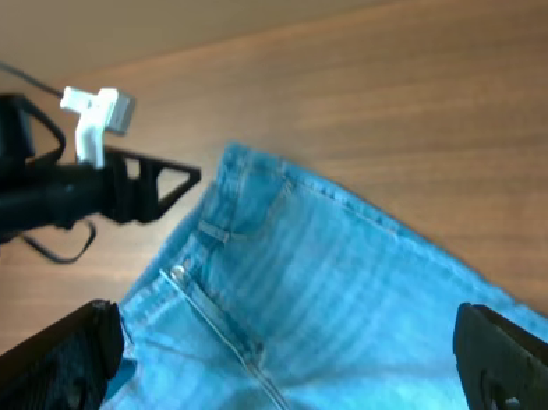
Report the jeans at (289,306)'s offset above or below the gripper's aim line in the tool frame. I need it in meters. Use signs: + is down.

0.285

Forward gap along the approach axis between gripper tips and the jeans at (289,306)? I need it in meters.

0.314

